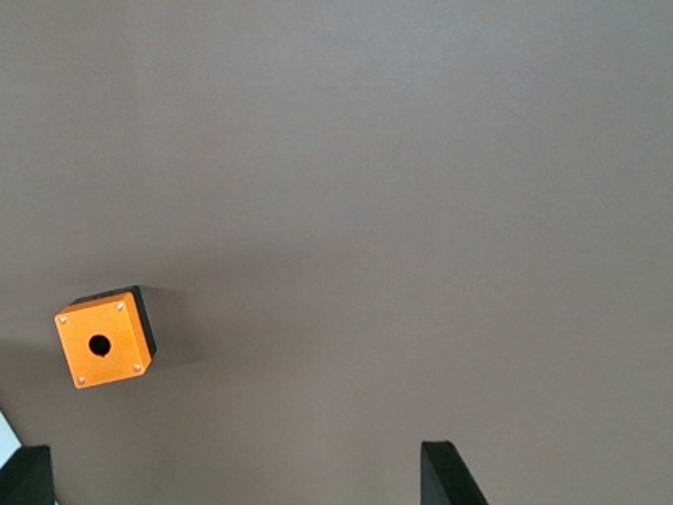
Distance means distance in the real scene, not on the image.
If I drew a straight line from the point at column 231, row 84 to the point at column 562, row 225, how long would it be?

~36.9 centimeters

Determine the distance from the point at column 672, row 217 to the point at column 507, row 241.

~17.1 centimeters

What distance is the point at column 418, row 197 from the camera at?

~65.1 centimeters

